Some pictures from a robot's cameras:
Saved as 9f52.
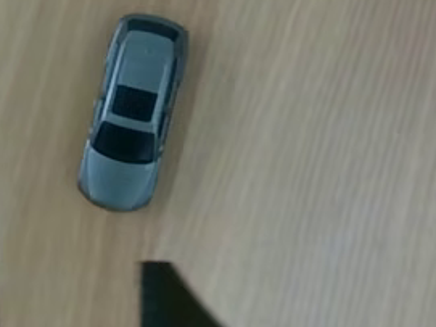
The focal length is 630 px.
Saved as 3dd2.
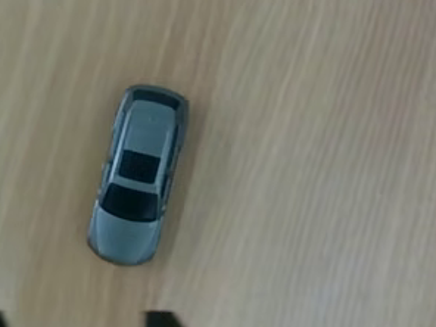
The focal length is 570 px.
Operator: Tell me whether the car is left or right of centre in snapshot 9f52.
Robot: left
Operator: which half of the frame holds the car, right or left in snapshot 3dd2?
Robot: left
